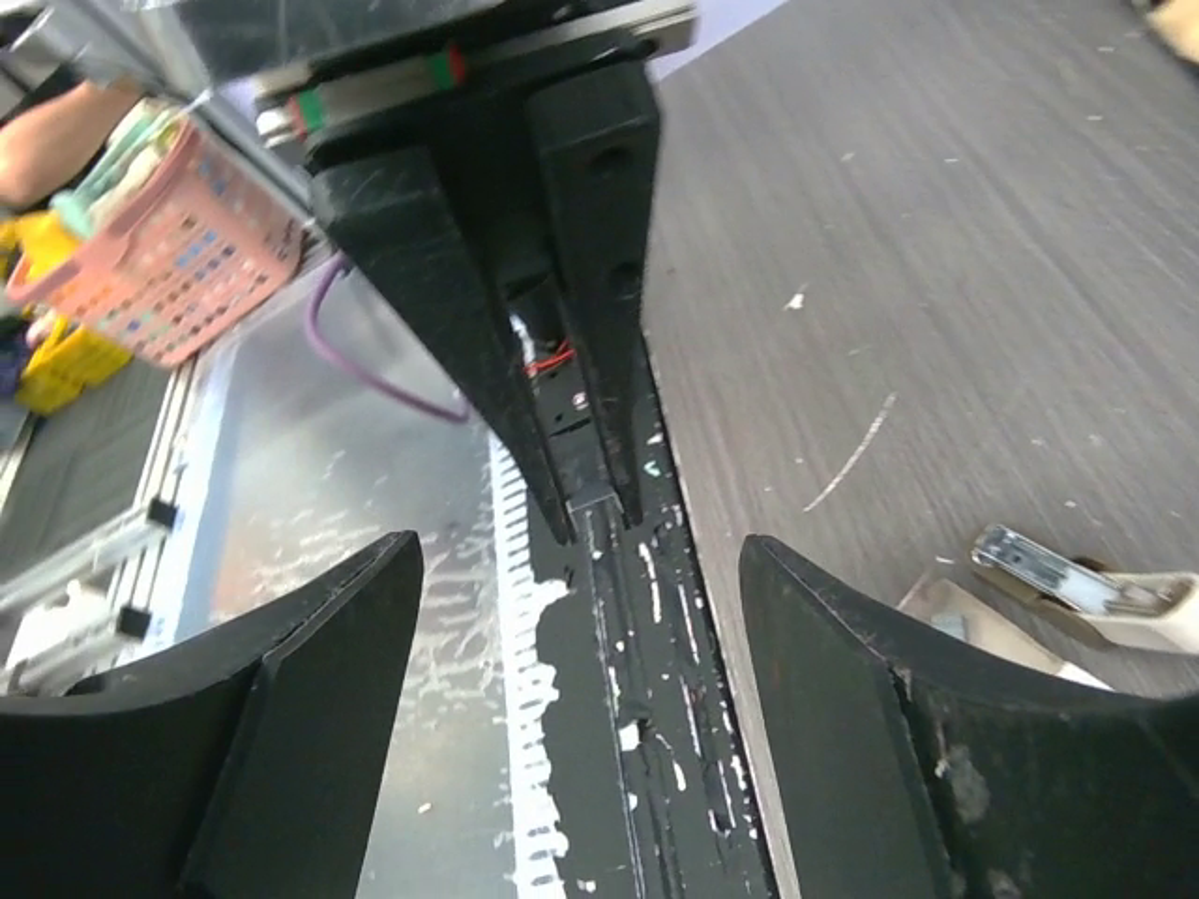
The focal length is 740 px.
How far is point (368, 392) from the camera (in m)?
0.647
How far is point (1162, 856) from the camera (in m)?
0.046
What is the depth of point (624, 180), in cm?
13.3
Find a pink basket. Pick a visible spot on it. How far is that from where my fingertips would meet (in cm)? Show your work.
Where the fingertips would meet: pixel (578, 546), depth ≈ 14.9 cm
Pink basket: pixel (160, 246), depth ≈ 75.7 cm
Forward = object depth - fingertip depth = 75.7 - 14.9 = 60.8 cm
Right of the fingertips ≈ -44.4 cm
Down from the fingertips ≈ -23.8 cm
Total distance = √(forward² + right² + down²) = √(60.8² + (-44.4)² + (-23.8)²) = 79.0 cm
